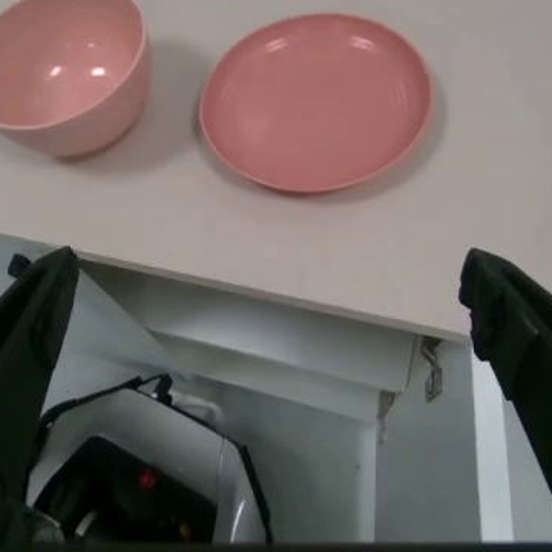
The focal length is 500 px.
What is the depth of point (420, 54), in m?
0.363
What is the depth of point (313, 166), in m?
0.370
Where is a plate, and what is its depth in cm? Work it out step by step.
Pixel: (315, 100)
Edge pixels: (203, 131), (429, 75)
Size in the image = √((429 - 203)² + (131 - 75)²) = 233 px
Real size ≈ 16.8 cm
Distance from the camera = focal length × real size / size in the image = 500 × 16.8 / 233 = 36.1 cm
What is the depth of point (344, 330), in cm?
67.7
